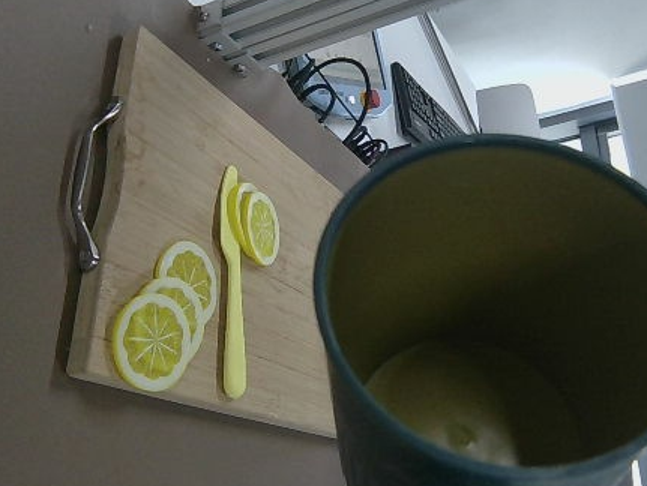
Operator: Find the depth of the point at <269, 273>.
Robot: 0.565 meters
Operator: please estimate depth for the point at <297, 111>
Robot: 0.683 meters
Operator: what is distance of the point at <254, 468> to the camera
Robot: 0.531 meters
